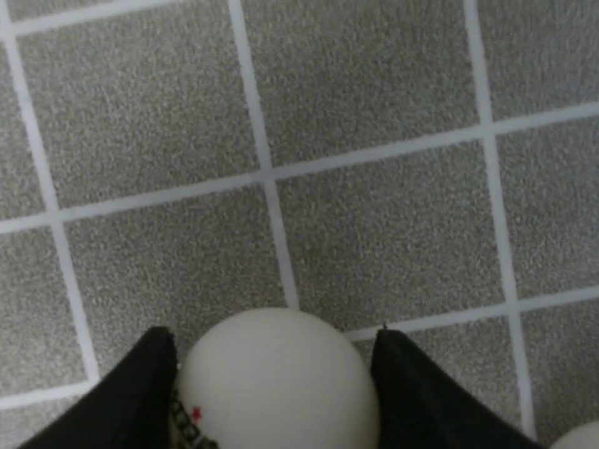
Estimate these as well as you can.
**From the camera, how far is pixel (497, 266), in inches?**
Close to 5.0 inches.

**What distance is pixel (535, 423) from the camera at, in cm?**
Approximately 13.2 centimetres.

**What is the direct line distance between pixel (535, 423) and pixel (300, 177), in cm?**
About 7.7 centimetres apart.

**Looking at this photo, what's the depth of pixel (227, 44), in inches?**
I'd say 4.6 inches.

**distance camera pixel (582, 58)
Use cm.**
I'd estimate 12.1 centimetres.

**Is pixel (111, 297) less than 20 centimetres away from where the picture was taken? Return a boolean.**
true

